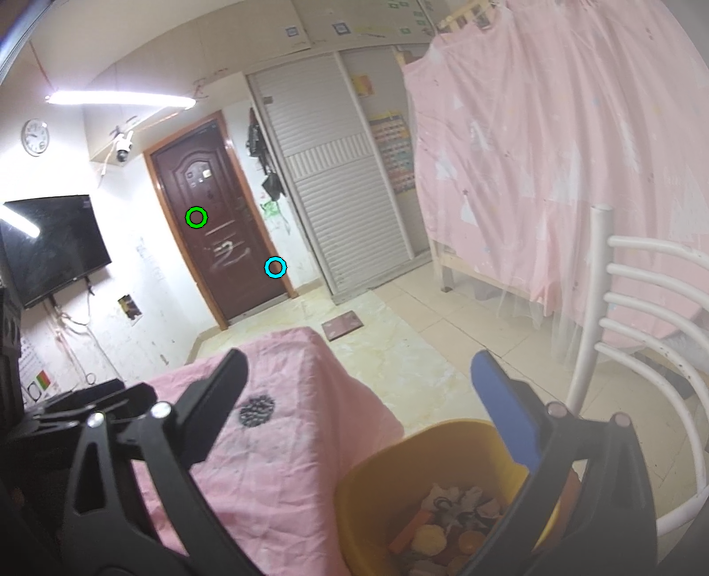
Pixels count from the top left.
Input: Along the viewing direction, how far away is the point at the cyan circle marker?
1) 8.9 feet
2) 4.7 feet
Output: 1
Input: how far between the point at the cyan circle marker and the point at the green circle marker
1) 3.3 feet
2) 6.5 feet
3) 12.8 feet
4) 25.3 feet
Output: 1
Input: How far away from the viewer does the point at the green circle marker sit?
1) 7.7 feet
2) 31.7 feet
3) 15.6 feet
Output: 1
